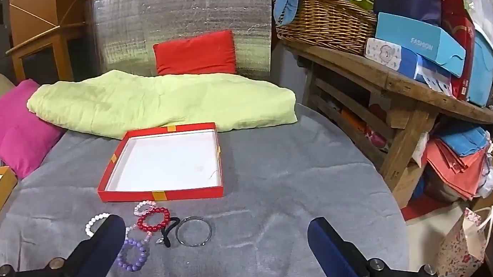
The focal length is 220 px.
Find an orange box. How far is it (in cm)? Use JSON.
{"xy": [172, 162], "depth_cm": 52.4}
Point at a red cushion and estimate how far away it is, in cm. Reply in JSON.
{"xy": [210, 53], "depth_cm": 101.2}
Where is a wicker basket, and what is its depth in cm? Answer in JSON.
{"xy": [325, 20], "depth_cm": 61.4}
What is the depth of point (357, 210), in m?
0.377
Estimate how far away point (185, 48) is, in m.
1.017
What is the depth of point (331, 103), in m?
1.080
